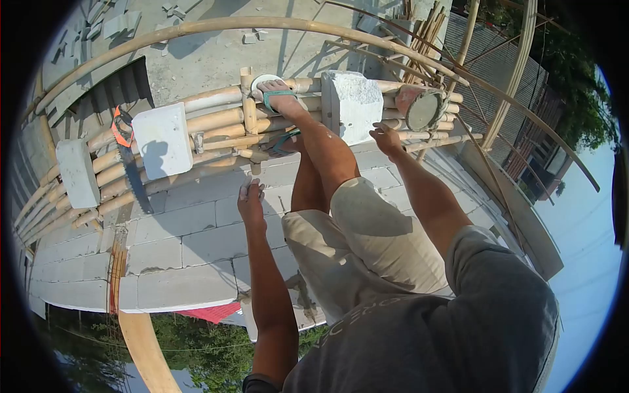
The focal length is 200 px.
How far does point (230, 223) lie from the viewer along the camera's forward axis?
0.991m

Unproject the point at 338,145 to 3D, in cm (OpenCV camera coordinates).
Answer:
(4.8, -14.0, 51.4)

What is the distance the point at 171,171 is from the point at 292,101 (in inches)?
20.04

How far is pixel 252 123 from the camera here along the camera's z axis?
2.301ft

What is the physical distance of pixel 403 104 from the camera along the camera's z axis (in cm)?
83.6

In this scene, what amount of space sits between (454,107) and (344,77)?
91.6 centimetres

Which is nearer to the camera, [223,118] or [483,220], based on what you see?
[223,118]

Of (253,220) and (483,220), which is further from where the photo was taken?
(483,220)

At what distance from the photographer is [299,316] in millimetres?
714

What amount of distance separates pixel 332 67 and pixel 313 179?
2110 millimetres

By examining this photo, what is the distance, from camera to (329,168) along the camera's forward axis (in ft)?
1.622

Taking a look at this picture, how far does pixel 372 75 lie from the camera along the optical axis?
2.196m

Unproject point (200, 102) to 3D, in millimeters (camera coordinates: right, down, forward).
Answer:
(-420, -343, 559)

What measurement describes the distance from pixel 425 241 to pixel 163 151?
32.99 inches

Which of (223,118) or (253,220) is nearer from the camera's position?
(253,220)

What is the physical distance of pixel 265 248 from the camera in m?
0.452

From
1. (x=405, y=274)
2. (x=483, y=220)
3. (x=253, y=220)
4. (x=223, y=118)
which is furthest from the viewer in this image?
(x=483, y=220)

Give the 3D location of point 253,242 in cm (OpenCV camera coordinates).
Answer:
(-15.6, 10.1, 45.3)

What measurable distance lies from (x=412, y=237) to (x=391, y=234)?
5.2 cm

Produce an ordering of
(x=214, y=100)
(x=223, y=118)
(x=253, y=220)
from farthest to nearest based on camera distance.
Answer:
1. (x=223, y=118)
2. (x=214, y=100)
3. (x=253, y=220)

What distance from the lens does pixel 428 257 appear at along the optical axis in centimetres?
38.4

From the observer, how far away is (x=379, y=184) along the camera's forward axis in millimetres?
1260

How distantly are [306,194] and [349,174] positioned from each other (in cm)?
19.6
